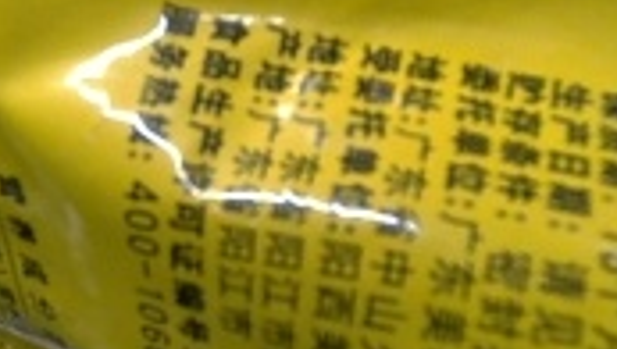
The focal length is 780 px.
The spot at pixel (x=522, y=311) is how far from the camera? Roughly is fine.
5 cm.
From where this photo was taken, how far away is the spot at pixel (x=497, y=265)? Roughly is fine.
5 cm.
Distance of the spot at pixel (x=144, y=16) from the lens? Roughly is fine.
6 cm.
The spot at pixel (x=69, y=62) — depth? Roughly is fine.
6 cm.
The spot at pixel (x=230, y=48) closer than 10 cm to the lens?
Yes.
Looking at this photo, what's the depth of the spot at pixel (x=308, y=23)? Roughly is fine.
6 cm.
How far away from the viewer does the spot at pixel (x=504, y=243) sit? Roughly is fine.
5 cm.
